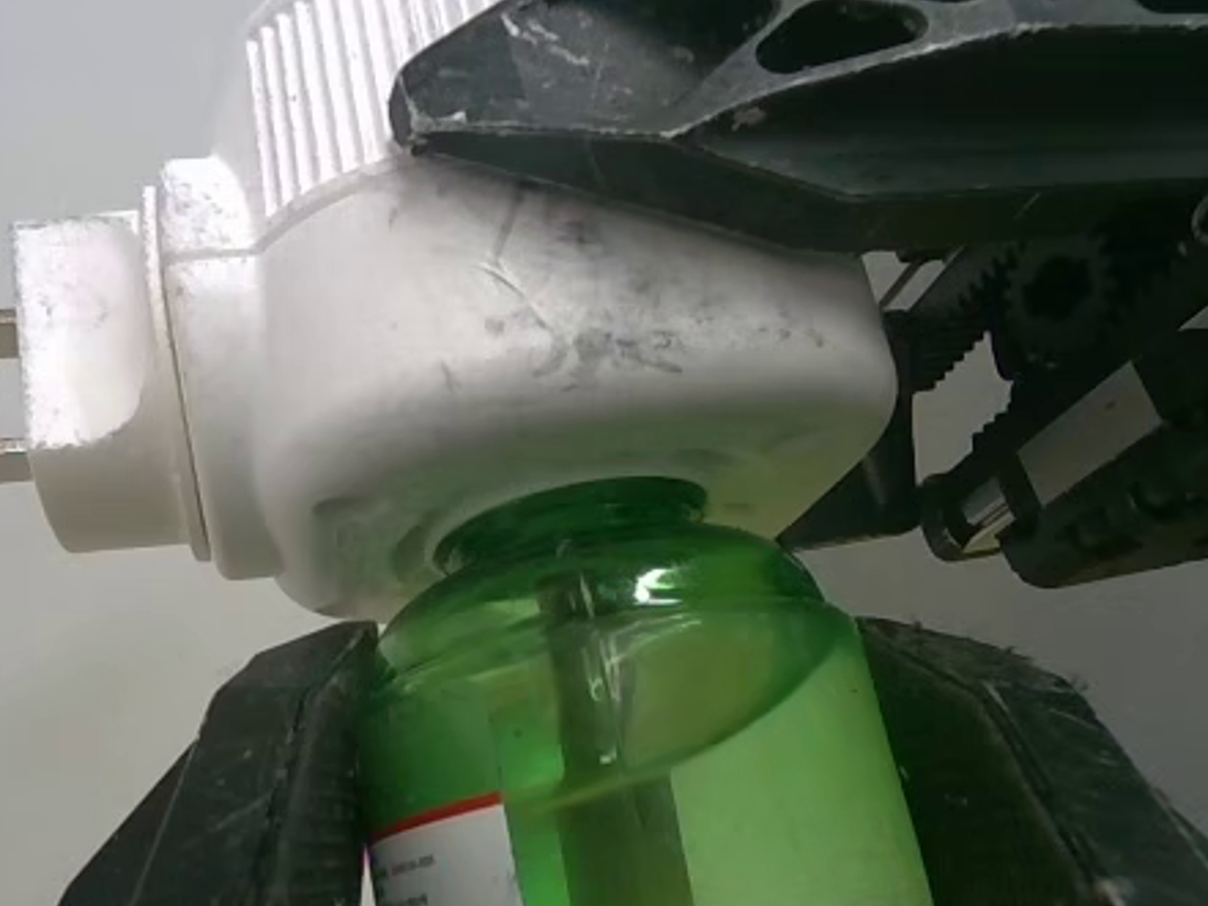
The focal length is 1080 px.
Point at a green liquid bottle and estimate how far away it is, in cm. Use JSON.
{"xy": [625, 803], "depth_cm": 7.2}
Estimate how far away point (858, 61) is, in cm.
7.3
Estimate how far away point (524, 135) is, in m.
0.078
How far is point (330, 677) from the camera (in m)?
0.079
